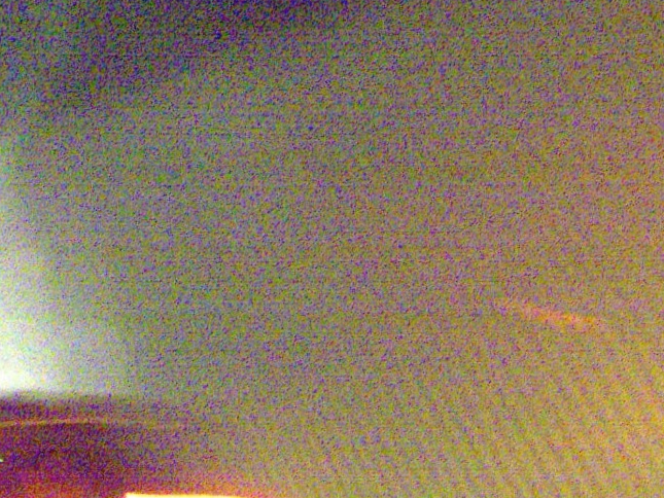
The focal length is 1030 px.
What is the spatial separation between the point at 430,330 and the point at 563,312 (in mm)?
958

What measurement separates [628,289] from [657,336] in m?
0.31

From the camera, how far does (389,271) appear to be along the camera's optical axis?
706 cm

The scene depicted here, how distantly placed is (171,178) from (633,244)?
4064mm

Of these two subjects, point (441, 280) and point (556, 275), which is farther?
point (441, 280)

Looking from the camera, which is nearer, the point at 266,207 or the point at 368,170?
the point at 368,170

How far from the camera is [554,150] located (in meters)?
6.33

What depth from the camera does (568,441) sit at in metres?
6.08

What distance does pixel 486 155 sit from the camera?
6628 mm

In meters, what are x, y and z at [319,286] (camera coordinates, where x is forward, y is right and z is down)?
(7.44, -0.09, 0.27)

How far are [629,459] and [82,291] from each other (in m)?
5.34

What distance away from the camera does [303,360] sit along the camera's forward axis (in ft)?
24.7

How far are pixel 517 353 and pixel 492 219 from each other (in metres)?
0.83

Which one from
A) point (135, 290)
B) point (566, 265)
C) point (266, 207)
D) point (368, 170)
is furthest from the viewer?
point (135, 290)

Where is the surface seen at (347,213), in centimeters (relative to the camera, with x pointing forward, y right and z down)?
(731, 11, -23)

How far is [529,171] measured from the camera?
6355 millimetres

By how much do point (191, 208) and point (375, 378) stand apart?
228cm

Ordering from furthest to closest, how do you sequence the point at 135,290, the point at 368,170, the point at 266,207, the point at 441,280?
the point at 135,290, the point at 266,207, the point at 368,170, the point at 441,280

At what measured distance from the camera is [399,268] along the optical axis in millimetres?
7024

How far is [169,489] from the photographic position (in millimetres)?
4736

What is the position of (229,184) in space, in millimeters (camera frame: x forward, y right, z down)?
(8116, -808, -476)

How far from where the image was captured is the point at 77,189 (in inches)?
371

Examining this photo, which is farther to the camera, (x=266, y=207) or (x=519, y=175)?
(x=266, y=207)
